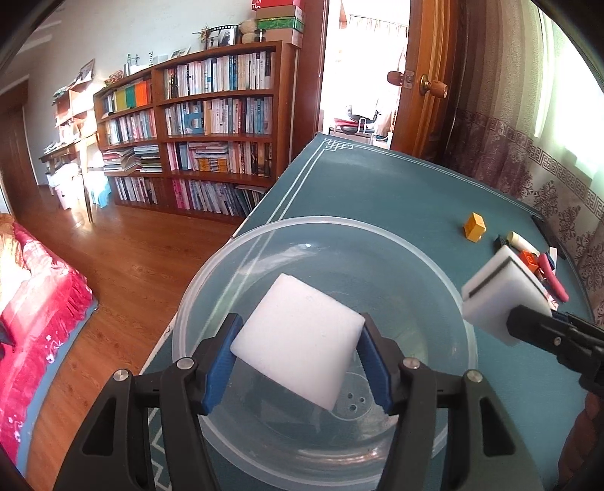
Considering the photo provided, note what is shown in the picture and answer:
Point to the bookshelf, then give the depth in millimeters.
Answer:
[211,125], 1096 millimeters

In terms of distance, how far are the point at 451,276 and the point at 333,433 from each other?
20.9 centimetres

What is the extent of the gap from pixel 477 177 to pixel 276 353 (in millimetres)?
839

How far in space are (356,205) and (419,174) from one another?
0.795ft

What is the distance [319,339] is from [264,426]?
0.079 m

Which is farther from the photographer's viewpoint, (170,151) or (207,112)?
(170,151)

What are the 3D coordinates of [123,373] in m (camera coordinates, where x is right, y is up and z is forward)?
(-0.066, -0.046, 0.056)

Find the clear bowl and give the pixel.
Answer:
(227, 272)

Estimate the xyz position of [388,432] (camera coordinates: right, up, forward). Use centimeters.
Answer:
(5.8, -12.2, 10.7)

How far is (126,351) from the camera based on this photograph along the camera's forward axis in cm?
69.7

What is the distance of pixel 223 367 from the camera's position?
79mm

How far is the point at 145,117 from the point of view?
3.634 ft

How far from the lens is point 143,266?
1090 mm

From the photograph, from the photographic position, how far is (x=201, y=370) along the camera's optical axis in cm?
6.8

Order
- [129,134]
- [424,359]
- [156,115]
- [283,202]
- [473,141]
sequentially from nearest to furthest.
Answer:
[424,359] → [283,202] → [473,141] → [156,115] → [129,134]

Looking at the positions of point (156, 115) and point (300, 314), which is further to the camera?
point (156, 115)

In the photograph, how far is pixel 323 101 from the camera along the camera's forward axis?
3.675 feet

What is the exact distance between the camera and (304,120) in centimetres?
115.2

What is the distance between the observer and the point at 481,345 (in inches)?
6.26

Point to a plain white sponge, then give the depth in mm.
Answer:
(298, 340), 94 mm
